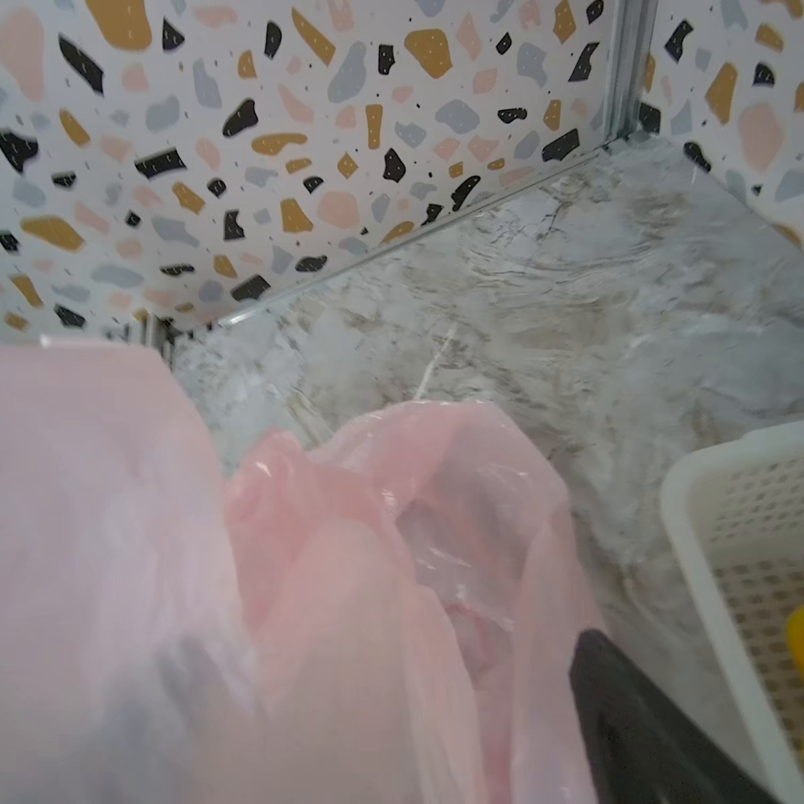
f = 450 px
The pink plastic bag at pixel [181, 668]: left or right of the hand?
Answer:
left
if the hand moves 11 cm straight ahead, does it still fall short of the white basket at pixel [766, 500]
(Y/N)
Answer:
Y
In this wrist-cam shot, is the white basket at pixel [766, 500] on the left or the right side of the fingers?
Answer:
right
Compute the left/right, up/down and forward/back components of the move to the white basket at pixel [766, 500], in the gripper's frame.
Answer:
right: 24.4 cm, down: 10.0 cm, forward: 17.6 cm
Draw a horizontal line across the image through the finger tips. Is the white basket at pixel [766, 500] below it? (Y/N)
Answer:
N
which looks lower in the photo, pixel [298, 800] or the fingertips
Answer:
pixel [298, 800]
